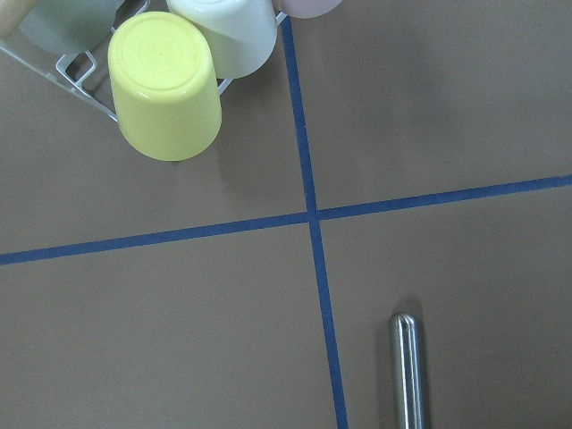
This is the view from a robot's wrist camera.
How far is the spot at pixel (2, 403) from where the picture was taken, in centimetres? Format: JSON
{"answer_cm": 39}

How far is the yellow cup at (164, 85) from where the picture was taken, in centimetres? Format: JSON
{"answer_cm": 23}

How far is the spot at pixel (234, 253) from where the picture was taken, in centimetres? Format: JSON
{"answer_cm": 39}

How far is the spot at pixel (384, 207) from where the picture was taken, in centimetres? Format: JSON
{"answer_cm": 39}

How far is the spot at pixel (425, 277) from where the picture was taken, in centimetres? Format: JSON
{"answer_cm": 38}

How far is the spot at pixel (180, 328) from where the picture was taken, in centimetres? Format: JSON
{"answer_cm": 39}

